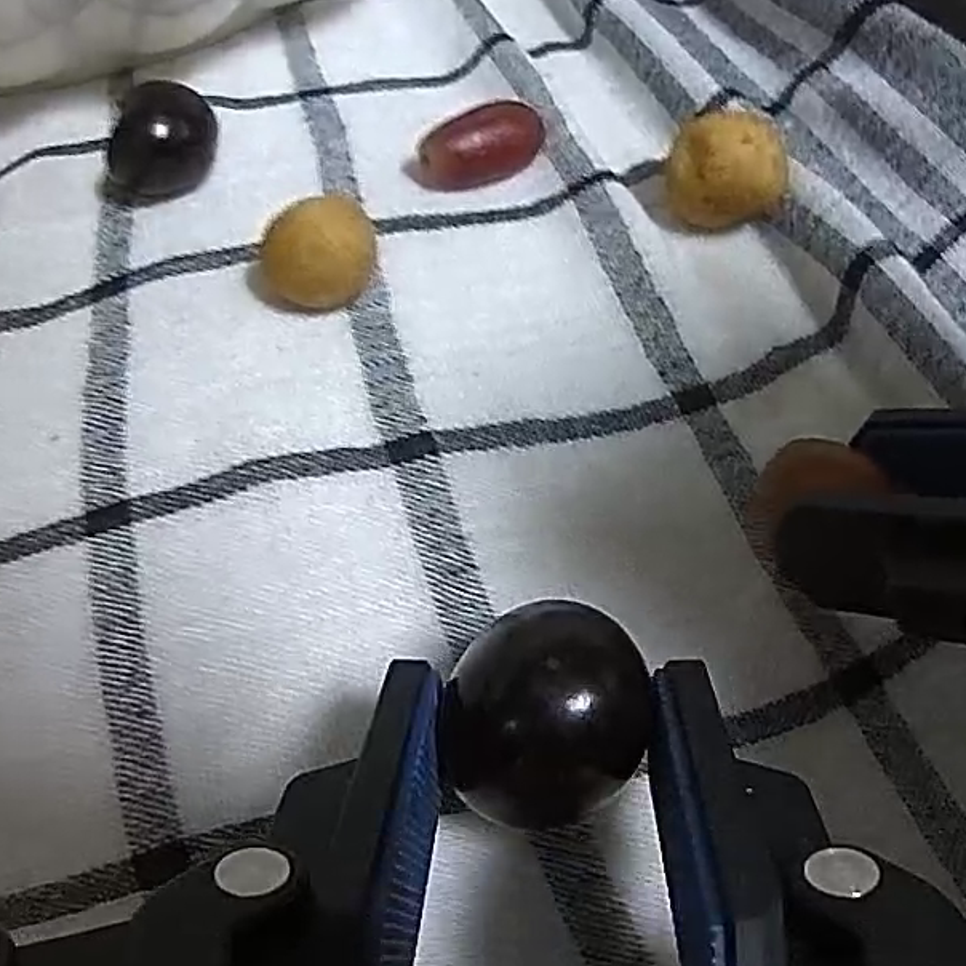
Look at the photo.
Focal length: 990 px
Prompt: If the camera's view of one object were obstructed by the other after lining them up, which would be doing the obstructing, the red date or the dark fruit seen at <550, 696>?
Response: The dark fruit

Prompt: In a depth map where nearer surfaces are rendered brighter, which of the dark fruit seen at <550, 696> or the red date would appear brighter?
Response: The dark fruit

